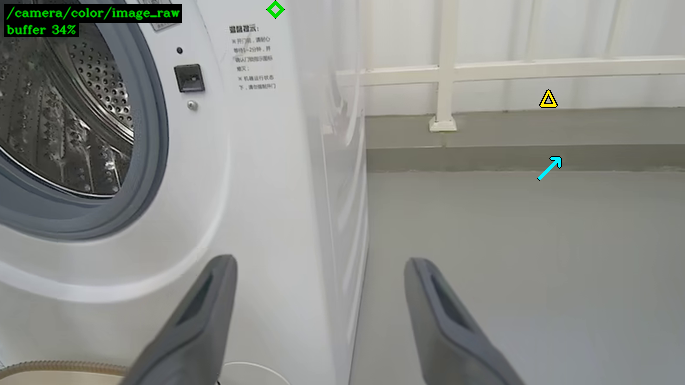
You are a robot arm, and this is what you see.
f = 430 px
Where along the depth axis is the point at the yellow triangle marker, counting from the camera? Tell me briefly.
About 117.5 cm from the camera.
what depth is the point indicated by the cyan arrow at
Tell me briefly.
Roughly 106.6 cm.
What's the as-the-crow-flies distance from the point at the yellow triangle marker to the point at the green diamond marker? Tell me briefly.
Just about 107.9 cm.
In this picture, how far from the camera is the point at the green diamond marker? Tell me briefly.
Estimated at 28.2 cm.
